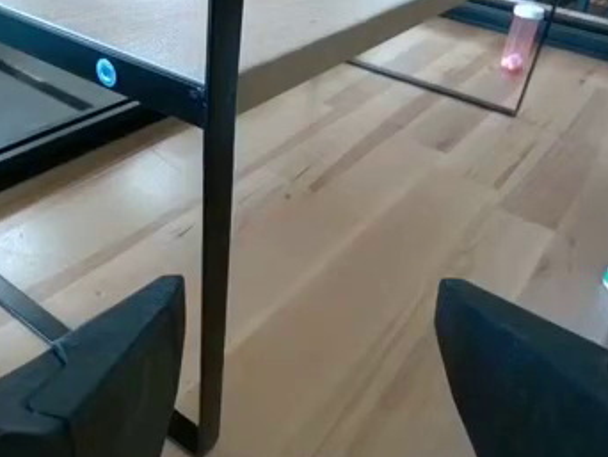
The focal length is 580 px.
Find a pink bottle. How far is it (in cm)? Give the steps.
Location: (528, 13)
Edges: (511, 72), (531, 3)
Size in the image = √((531 - 511)² + (72 - 3)²) = 72 px
Physical size ≈ 6.9 cm
Distance = focal length · physical size / size in the image = 580 · 6.9 / 72 = 55.6 cm
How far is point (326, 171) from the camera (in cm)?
38.7
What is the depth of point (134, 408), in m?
0.075
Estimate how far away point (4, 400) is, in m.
0.061
